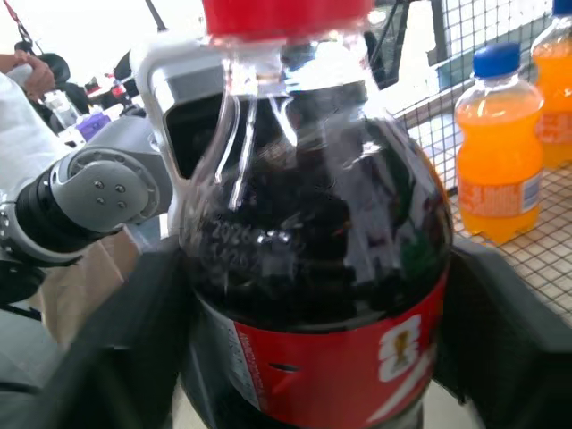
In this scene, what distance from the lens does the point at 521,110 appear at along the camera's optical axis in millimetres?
241

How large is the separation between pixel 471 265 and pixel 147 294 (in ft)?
0.208

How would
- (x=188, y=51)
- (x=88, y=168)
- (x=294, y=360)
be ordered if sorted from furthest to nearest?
(x=88, y=168), (x=188, y=51), (x=294, y=360)

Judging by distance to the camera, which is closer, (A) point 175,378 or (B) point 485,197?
(A) point 175,378

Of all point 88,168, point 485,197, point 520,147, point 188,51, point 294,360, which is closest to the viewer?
point 294,360

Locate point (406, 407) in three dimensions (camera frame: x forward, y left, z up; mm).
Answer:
(74, -26, -41)

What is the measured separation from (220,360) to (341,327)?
3.1cm

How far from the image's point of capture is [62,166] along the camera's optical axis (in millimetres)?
209

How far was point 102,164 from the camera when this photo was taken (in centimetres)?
20.0

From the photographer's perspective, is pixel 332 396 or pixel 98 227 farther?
pixel 98 227

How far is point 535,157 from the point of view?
0.257m

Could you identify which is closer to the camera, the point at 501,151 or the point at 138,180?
the point at 138,180

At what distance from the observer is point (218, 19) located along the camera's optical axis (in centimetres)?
6.0

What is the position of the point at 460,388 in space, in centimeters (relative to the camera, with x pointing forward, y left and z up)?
(7.3, -3.7, -3.7)

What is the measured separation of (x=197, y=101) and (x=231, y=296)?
2.61 inches

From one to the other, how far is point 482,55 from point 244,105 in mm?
244

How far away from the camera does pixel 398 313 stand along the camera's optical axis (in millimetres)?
63

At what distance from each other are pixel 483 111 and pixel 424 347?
240 mm

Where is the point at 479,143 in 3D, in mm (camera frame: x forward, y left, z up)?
(269, -150, 53)

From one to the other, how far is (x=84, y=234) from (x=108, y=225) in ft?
0.079

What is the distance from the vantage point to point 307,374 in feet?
0.212

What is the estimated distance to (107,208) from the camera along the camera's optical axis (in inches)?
8.48

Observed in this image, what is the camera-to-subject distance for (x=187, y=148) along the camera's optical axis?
0.375 feet
